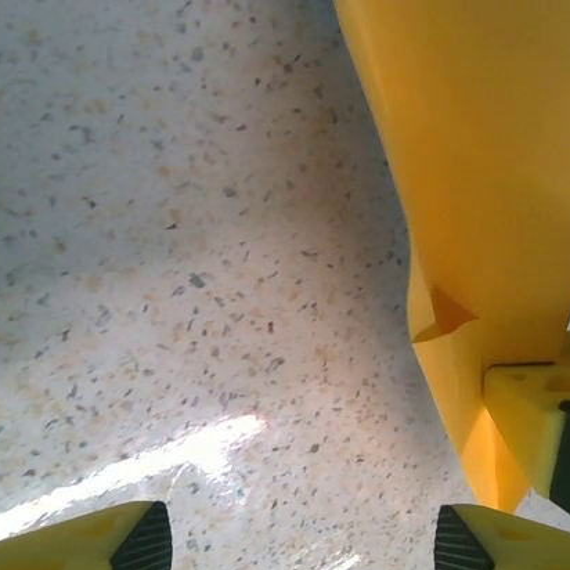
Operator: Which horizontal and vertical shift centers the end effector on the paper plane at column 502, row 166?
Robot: 4.9 cm right and 4.9 cm up.
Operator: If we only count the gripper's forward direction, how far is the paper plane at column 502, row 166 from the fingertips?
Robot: Approx. 7.0 cm.
